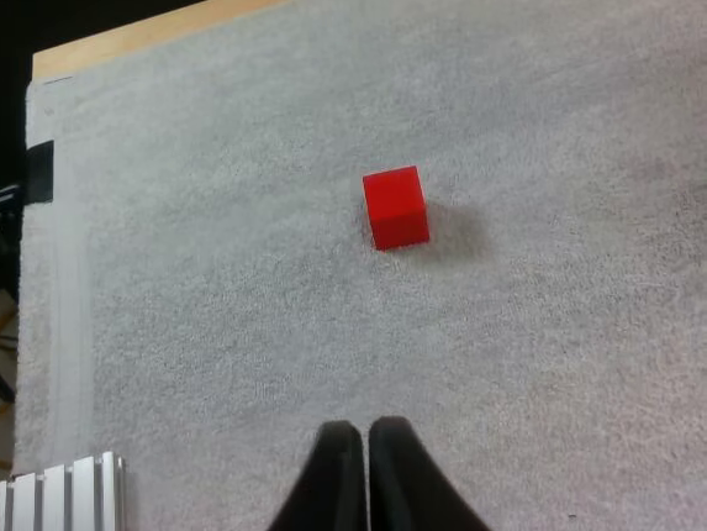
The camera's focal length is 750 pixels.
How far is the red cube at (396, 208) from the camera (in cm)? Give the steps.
Physical size ≈ 5.4 cm
Endpoints: (389, 170), (403, 245)
Size in the image = √((403 - 389)² + (245 - 170)²) = 76 px
Distance = focal length × physical size / size in the image = 750 × 5.4 / 76 = 53.3 cm
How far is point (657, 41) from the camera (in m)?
0.59
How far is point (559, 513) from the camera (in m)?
0.41
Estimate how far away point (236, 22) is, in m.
0.72
